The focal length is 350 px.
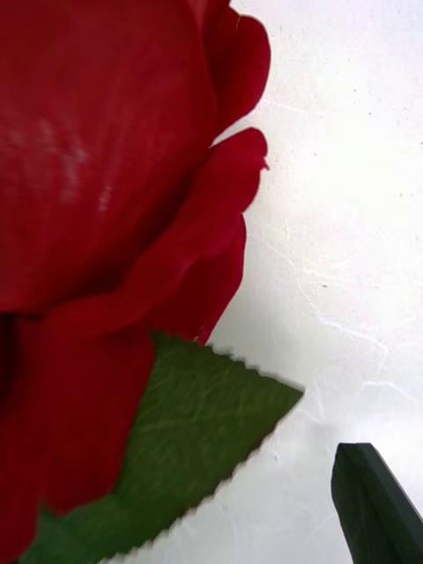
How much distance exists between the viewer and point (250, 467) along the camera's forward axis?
0.404 feet

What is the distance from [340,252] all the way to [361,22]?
0.065 meters

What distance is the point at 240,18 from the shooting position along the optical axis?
0.295 feet

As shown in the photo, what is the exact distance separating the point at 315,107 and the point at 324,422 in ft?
0.345

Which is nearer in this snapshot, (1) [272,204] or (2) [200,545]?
(1) [272,204]

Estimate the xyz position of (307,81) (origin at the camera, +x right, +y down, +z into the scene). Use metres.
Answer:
(0.028, -0.057, 0.097)

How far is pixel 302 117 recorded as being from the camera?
0.099 m

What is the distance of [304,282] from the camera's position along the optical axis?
4.36 inches

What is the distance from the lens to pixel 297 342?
0.115m

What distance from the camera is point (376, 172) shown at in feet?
0.353

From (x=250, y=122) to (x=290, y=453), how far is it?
11.2 cm

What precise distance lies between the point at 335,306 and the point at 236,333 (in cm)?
3.5

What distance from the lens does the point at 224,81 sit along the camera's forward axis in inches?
3.52

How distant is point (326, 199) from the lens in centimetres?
10.6

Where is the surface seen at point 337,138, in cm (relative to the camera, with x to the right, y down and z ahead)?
(3.9, -4.3, 10.2)
